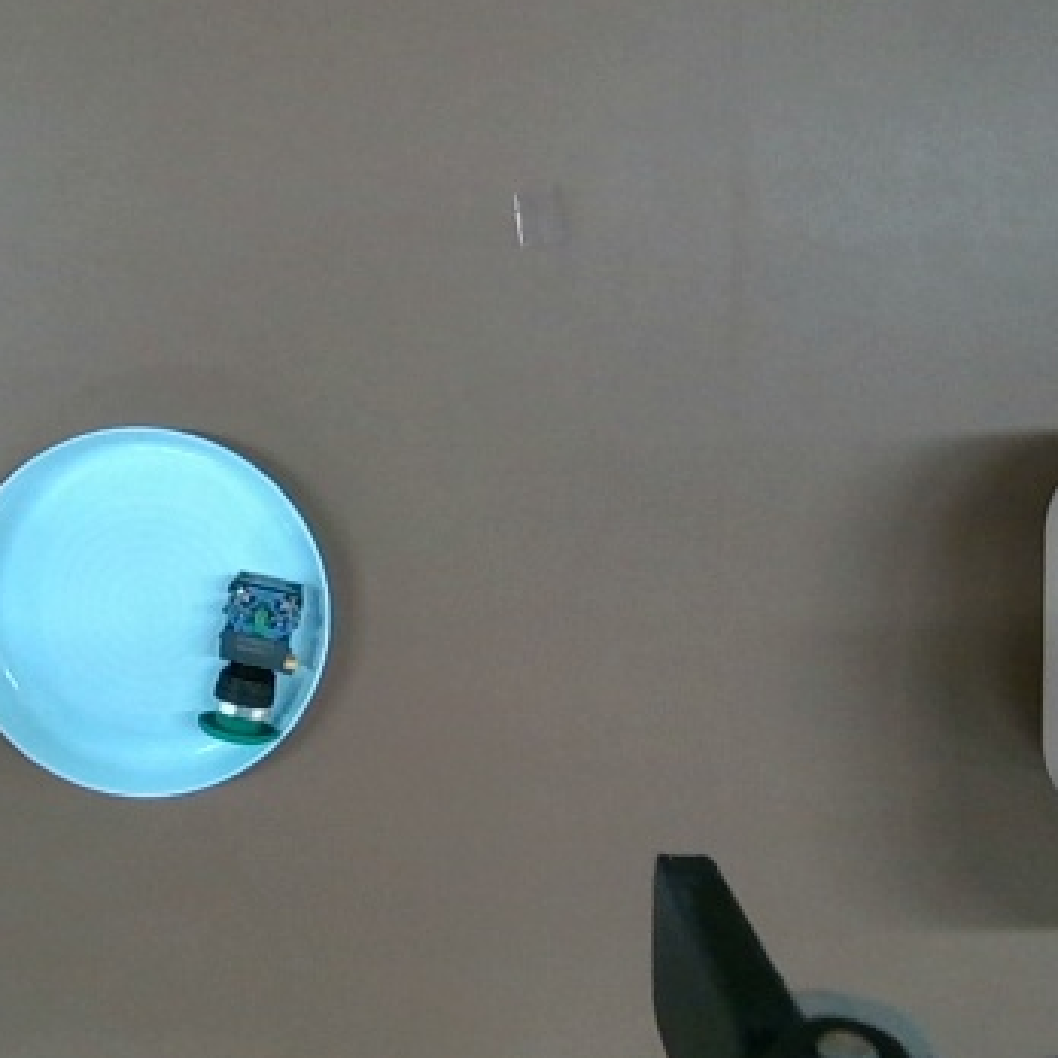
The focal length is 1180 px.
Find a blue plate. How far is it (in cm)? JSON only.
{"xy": [104, 557], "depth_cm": 58.8}
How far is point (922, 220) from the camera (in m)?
0.569
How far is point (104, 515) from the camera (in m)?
0.586
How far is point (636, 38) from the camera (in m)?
0.563
